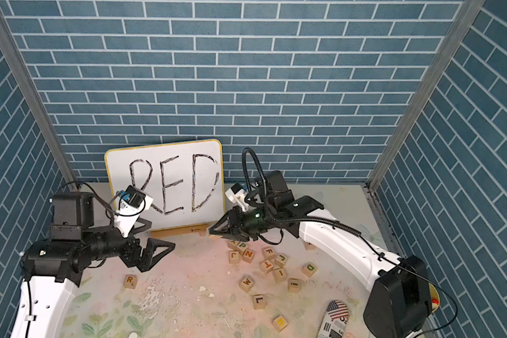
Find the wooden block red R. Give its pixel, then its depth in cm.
(129, 281), 93.8 cm
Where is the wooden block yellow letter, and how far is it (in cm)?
(279, 323), 85.7 cm
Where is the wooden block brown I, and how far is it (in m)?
(279, 274), 0.960 m
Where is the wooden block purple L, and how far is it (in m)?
(259, 301), 0.895 m
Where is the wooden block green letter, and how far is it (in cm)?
(308, 269), 97.0 cm
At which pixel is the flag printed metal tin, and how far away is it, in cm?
(334, 322), 85.8 cm
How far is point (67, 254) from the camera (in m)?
0.469
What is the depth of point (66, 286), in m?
0.455
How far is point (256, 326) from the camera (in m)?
0.882
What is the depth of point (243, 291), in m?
0.948
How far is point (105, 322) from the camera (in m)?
0.886
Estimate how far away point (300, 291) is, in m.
0.942
